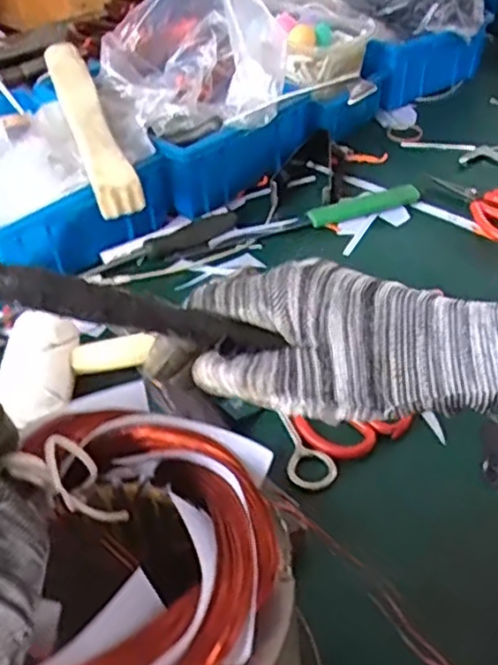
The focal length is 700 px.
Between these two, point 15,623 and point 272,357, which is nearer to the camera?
point 15,623

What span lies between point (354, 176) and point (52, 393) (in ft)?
1.420

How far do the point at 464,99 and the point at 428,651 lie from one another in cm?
79.8

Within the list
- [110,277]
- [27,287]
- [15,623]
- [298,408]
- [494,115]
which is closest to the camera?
[15,623]

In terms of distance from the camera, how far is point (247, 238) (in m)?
0.722

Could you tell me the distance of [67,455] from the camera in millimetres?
293

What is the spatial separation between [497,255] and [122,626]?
524 mm

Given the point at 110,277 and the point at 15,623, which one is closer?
the point at 15,623

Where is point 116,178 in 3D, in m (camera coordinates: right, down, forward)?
(-0.113, -0.133, 0.604)

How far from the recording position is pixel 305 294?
278 mm

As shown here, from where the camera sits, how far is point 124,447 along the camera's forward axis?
0.306 metres

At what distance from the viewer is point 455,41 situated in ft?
2.893

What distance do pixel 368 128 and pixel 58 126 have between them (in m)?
0.367

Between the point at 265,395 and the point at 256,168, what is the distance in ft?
1.736

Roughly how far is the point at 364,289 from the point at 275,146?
0.523 metres

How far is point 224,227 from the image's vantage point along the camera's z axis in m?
0.730

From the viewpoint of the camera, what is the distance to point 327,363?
0.890 ft

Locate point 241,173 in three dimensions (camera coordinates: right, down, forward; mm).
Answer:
(-8, -173, 760)

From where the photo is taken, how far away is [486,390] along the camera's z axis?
0.260 m

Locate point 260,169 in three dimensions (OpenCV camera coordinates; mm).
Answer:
(14, -181, 774)

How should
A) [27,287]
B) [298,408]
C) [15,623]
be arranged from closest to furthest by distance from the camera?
[15,623] < [27,287] < [298,408]

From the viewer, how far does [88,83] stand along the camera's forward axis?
731mm

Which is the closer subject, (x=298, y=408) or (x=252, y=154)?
(x=298, y=408)
